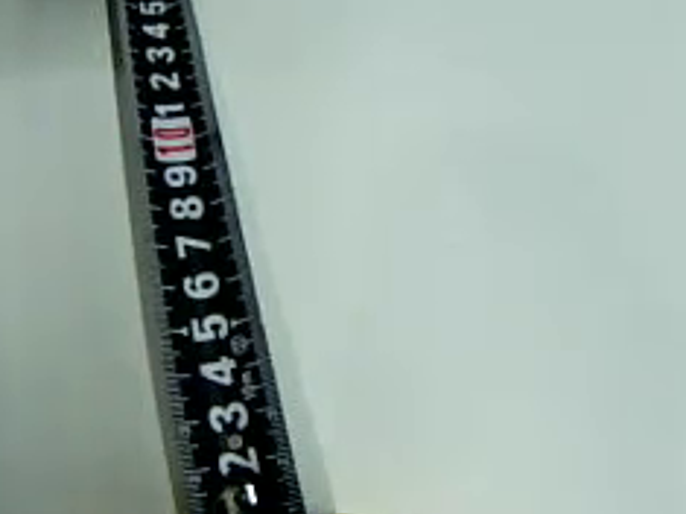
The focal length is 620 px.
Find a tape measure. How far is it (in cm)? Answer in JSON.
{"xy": [217, 392], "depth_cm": 12.6}
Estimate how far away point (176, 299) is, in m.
0.14
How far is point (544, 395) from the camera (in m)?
0.14
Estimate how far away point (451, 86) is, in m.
0.17
